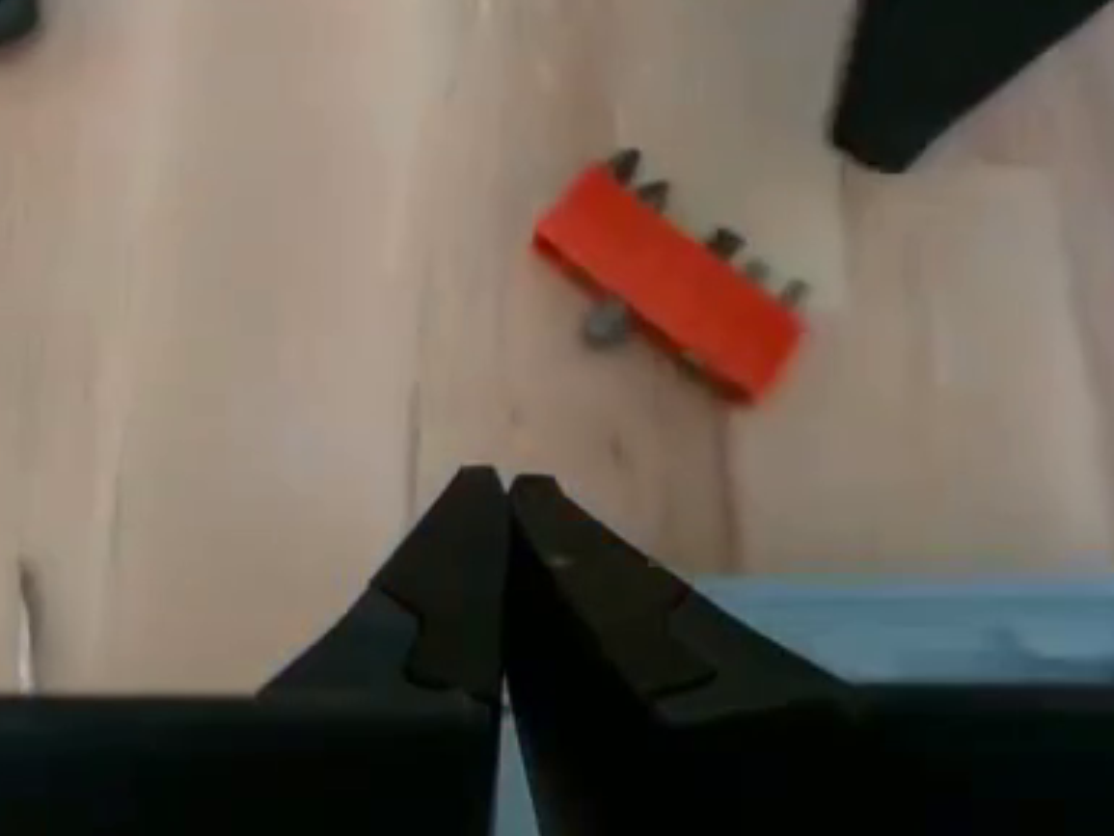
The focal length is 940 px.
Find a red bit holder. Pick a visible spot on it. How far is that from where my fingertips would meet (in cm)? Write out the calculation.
Where the fingertips would meet: pixel (511, 520), depth ≈ 11.0 cm
Red bit holder: pixel (620, 247), depth ≈ 16.4 cm
Forward = object depth - fingertip depth = 16.4 - 11.0 = 5.4 cm
Right of the fingertips ≈ 2.4 cm
Down from the fingertips ≈ -3.8 cm
Total distance = sqrt(forward^2 + right^2 + down^2) = sqrt(5.4^2 + 2.4^2 + (-3.8)^2) = 7.0 cm
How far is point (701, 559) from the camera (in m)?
0.157
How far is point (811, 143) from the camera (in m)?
0.178
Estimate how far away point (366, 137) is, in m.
0.174
